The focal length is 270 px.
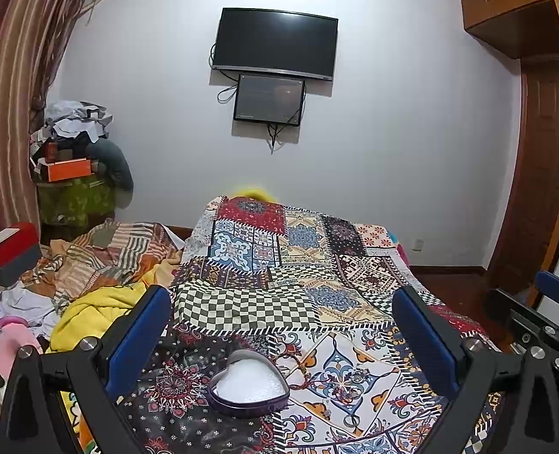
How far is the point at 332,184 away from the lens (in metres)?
1.664

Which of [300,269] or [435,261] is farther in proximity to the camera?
[435,261]

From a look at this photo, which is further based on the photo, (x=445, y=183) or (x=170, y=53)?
(x=445, y=183)

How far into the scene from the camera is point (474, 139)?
1545 millimetres

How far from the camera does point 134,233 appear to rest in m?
1.052

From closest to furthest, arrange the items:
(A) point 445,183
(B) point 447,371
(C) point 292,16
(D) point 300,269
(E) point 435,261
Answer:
(B) point 447,371
(D) point 300,269
(C) point 292,16
(A) point 445,183
(E) point 435,261

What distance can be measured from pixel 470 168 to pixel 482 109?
1.636ft

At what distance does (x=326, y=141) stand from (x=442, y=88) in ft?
3.259

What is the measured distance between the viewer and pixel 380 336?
0.413 metres

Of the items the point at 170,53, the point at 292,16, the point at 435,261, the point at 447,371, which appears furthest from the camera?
the point at 435,261

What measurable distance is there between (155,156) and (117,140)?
33.8 centimetres

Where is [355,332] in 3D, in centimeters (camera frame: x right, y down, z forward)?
(12.7, 18.0, 41.2)

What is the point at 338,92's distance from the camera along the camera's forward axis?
1461 millimetres

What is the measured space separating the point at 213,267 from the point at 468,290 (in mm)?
2062

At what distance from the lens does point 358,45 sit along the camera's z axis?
1.347 metres

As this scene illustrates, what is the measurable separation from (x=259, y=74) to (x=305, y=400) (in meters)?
1.557

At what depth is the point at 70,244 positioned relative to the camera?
0.792 meters

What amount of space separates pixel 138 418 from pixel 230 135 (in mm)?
1549

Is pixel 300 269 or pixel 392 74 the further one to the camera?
pixel 392 74

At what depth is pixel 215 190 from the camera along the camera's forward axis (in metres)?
1.665

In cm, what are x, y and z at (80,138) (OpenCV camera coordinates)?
(-117.7, -49.8, 116.3)

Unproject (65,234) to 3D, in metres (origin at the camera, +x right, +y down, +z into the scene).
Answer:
(-1.338, 0.070, 1.258)

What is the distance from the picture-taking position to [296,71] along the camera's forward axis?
135.5 cm
